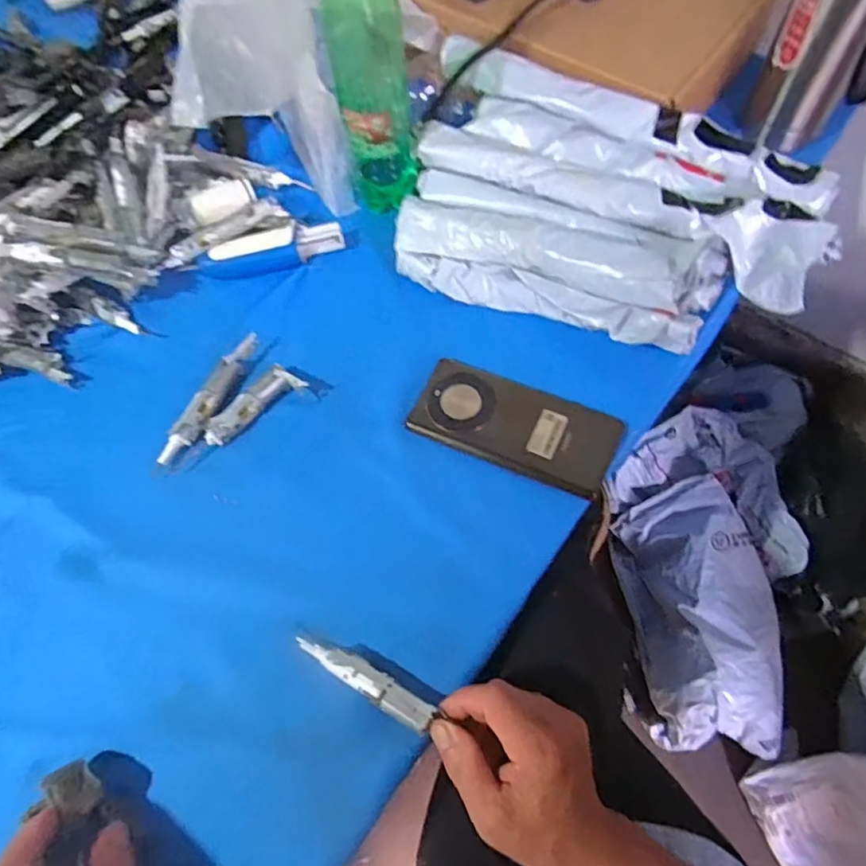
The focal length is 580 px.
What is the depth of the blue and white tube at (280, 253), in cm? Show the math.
Edges: (198, 269), (344, 234)
Actual size across the view ≈ 14.1 cm
Size in pixels = √((344 − 198)² + (269 − 234)²) = 150 px
Depth = focal length × actual size / size in pixels = 580 × 14.1 / 150 = 54.5 cm
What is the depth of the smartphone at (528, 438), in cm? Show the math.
Edges: (423, 388), (613, 461)
Actual size across the view ≈ 16.7 cm
Size in pixels = √((613 − 423)² + (461 − 388)²) = 204 px
Depth = focal length × actual size / size in pixels = 580 × 16.7 / 204 = 47.5 cm
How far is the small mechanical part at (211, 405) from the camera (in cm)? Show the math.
Edges: (257, 335), (159, 466)
Actual size across the view ≈ 13.9 cm
Size in pixels = √((257 − 159)² + (466 − 335)²) = 164 px
Depth = focal length × actual size / size in pixels = 580 × 13.9 / 164 = 49.2 cm
